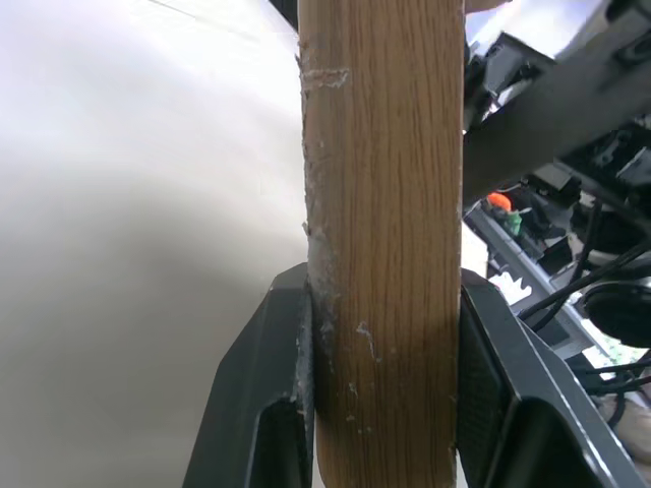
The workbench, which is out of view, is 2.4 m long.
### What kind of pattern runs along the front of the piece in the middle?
It has a wood-grain pattern of darker streaks running lengthwise.

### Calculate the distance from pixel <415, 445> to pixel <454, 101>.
About 0.060 m, straight-line.

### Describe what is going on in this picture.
A brown wood-grain piece stands upright between two dark gripper jaws, with a plain whitish surface to the left. On the right is a cluttered background with dark equipment, cables and a small orange item.

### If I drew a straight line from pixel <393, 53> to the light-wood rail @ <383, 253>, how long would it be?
Approximately 0.033 m.

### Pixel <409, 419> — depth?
Approximately 0.069 m.

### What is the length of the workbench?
2.4 m

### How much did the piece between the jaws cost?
The photo can't show that.

